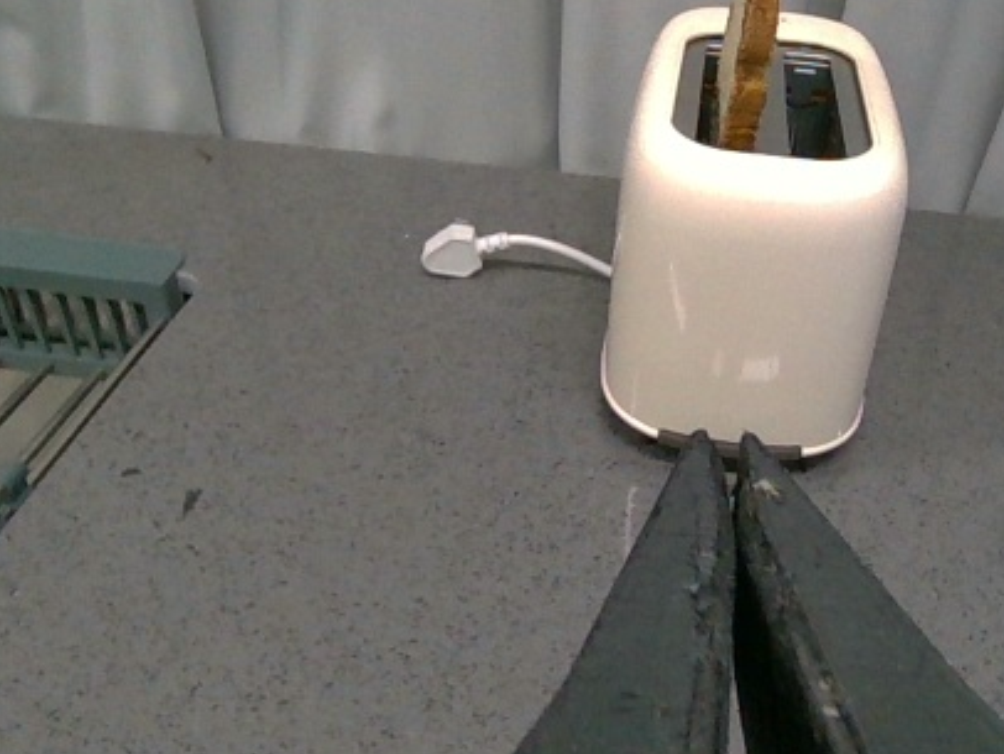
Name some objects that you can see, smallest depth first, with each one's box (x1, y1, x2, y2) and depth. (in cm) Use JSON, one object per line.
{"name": "white toaster", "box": [601, 7, 908, 457], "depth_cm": 43.5}
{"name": "white power plug", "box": [420, 220, 611, 279], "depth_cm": 62.3}

